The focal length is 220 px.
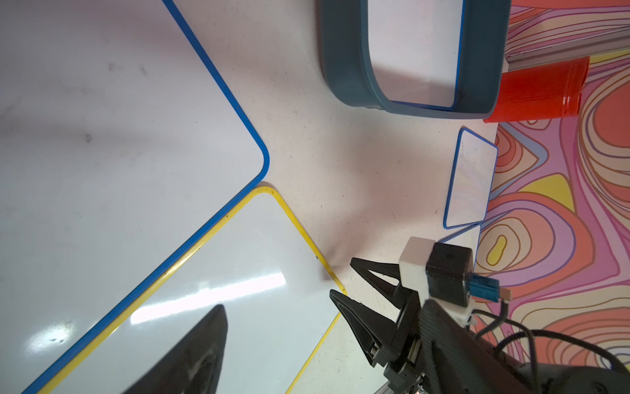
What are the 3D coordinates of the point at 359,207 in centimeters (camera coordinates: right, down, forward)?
(5.9, 1.7, 29.8)

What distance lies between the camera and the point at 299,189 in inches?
9.19

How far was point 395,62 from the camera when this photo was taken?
0.294m

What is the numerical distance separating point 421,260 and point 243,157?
0.538ft

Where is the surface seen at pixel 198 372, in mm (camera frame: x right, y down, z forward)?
(-41, 59, 78)

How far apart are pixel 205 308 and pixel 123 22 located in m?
0.200

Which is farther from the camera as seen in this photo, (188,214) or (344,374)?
(344,374)

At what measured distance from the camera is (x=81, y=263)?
138 millimetres

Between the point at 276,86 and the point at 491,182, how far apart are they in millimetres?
716

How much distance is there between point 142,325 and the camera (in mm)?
164

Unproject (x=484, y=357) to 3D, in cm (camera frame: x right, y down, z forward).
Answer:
(5.1, 4.6, 6.6)

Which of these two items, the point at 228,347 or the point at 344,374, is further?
the point at 344,374

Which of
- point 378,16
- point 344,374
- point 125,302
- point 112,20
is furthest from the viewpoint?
point 344,374

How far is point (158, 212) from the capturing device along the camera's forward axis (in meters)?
0.159

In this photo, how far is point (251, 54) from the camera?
0.183m

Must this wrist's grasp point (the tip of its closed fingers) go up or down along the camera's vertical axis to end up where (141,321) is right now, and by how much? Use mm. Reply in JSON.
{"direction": "down", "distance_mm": 38}

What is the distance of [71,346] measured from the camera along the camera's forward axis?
0.141m

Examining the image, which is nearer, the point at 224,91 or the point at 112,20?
the point at 112,20

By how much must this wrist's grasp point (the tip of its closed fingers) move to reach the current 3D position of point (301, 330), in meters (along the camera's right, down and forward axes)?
(-0.017, 0.104, 0.171)

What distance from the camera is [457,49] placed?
38.9 cm

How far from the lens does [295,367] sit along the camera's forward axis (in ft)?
0.885

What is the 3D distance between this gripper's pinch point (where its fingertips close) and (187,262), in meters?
0.130

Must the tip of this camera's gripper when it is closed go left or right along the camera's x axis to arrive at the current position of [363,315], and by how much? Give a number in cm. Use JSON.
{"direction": "right", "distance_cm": 4.8}

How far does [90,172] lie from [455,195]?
0.582 m

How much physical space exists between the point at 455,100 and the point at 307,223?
1.195 feet

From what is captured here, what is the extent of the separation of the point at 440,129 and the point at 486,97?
3.08 inches

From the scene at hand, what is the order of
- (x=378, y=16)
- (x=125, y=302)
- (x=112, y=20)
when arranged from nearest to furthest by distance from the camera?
(x=112, y=20)
(x=125, y=302)
(x=378, y=16)
